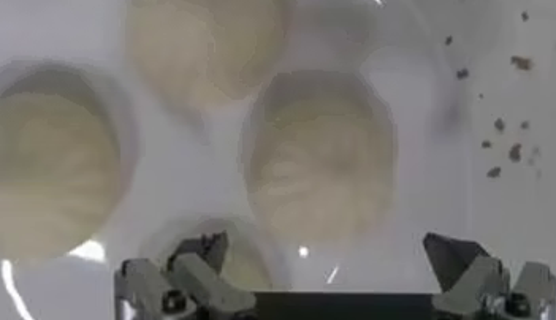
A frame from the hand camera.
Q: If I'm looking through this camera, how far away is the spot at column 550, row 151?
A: Roughly 31.5 centimeters
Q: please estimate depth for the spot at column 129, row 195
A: Roughly 28.0 centimeters
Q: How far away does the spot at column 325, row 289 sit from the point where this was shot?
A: Roughly 29.9 centimeters
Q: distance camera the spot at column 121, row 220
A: Roughly 28.1 centimeters
